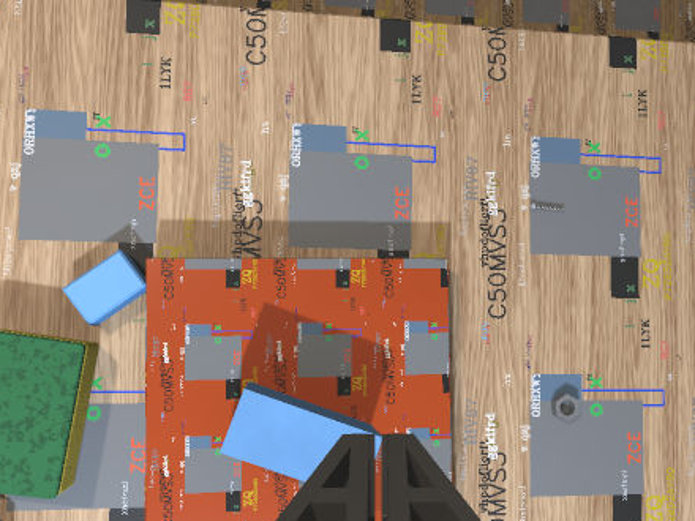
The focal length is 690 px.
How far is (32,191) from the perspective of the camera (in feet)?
1.439

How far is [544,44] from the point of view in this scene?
480 millimetres

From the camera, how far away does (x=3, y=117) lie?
44.2cm

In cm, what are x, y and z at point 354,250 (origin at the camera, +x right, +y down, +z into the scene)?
(0.5, -0.6, 45.3)

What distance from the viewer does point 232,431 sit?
0.355 meters

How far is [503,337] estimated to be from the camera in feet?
1.496

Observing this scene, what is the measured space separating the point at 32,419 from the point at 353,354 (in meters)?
0.183

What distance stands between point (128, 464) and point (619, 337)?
33.3cm

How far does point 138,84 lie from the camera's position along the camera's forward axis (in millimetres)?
451

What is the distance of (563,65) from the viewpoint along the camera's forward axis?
0.480m

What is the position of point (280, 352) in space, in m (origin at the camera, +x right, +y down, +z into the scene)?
(-0.040, 0.056, 0.412)

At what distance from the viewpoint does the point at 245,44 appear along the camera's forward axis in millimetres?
460

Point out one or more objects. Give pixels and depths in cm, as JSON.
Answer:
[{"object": "sponge", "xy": [22, 414], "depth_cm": 39.1}, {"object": "block", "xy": [286, 431], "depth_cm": 35.7}, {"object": "bolt", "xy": [547, 207], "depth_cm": 46.4}, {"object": "box", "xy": [289, 346], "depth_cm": 41.3}, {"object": "nut", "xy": [572, 409], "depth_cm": 45.0}]
